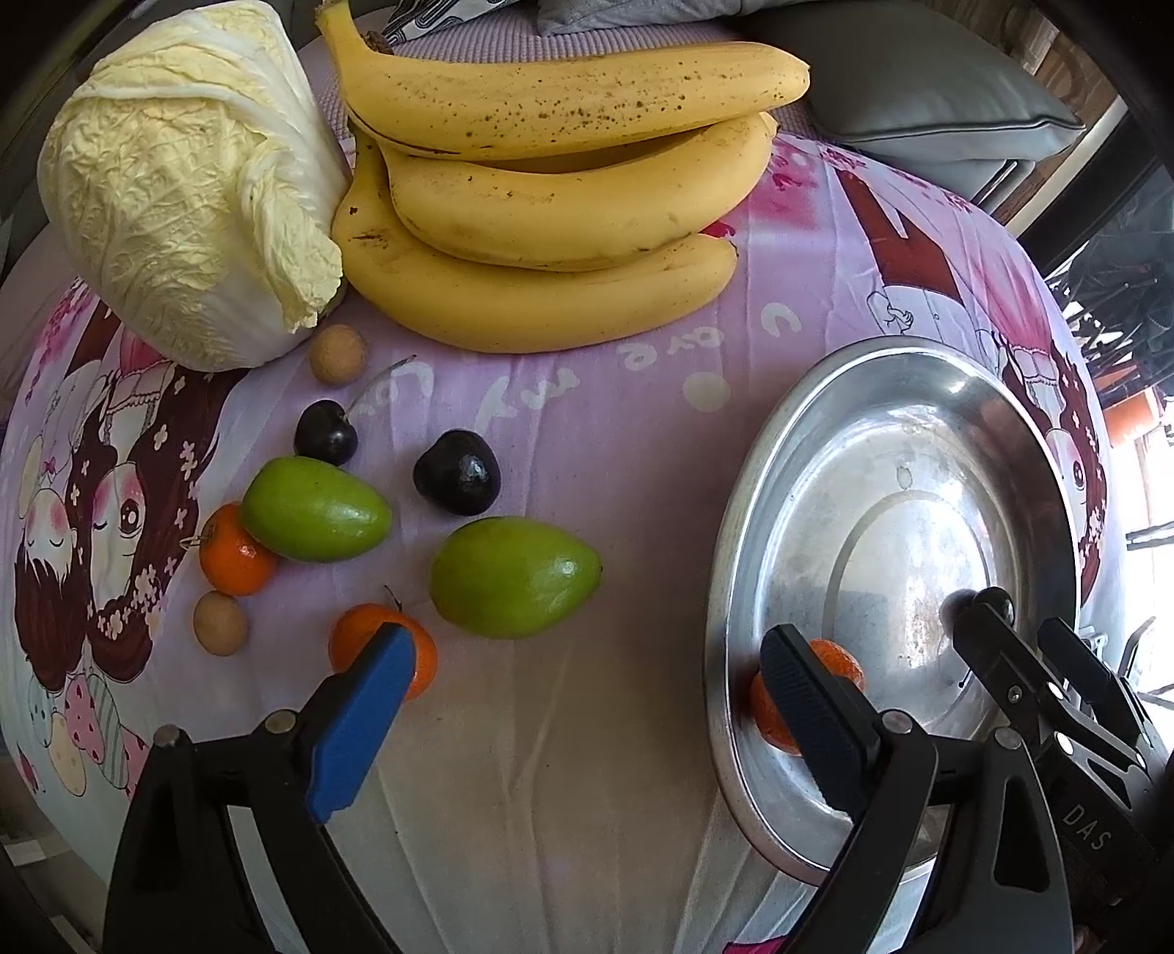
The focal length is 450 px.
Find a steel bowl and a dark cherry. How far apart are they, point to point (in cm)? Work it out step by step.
Steel bowl: at (899, 485), depth ≈ 16.4 cm
Dark cherry: at (458, 475), depth ≈ 14.4 cm
Gap across the image ≈ 18.0 cm
Depth gap = 16.4 − 14.4 = 2.0 cm
Straight-line distance = √(gap across the image² + depth gap²) = √(18.0² + 2.0²) = 18.1 cm
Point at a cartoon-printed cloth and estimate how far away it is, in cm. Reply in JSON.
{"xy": [540, 803], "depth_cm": 13.6}
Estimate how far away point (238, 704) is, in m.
0.137
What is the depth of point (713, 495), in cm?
16.1
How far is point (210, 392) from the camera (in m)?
0.165
